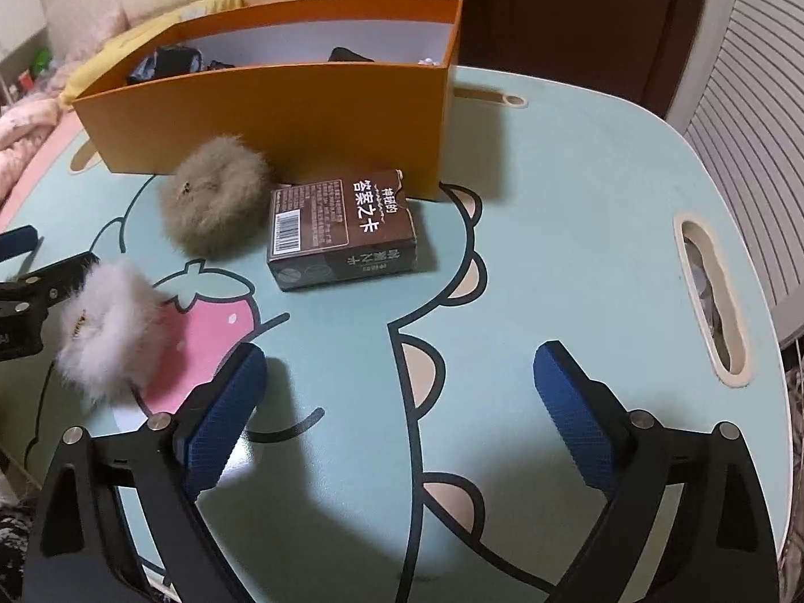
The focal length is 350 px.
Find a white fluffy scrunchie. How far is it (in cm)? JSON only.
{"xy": [109, 329], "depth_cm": 8.7}
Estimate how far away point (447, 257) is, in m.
0.142
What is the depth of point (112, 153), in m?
0.175
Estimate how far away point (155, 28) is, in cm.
55.4
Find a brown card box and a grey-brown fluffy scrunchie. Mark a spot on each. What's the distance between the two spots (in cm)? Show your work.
Brown card box: pixel (343, 232), depth ≈ 12.8 cm
Grey-brown fluffy scrunchie: pixel (214, 203), depth ≈ 12.9 cm
Difference across the image ≈ 5.6 cm
Depth difference = 12.9 − 12.8 = 0.1 cm
Total distance = √(difference across the image² + depth difference²) = √(5.6² + 0.1²) = 5.6 cm
